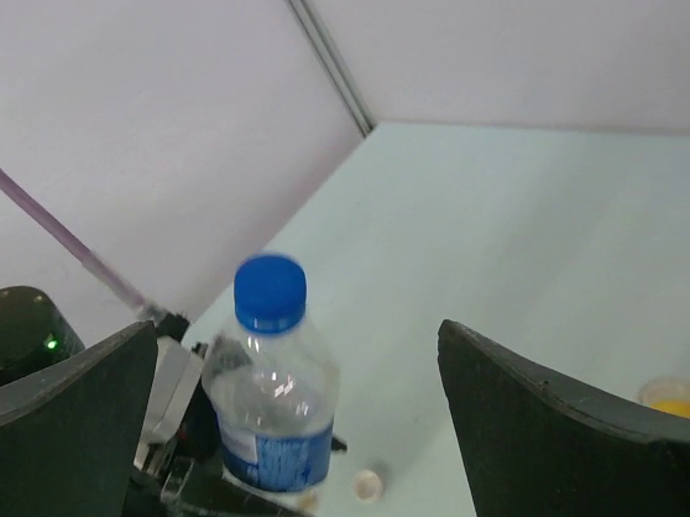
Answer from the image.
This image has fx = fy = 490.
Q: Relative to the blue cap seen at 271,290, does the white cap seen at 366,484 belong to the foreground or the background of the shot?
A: The background
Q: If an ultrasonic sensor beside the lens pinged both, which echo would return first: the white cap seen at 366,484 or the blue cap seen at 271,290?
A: The blue cap
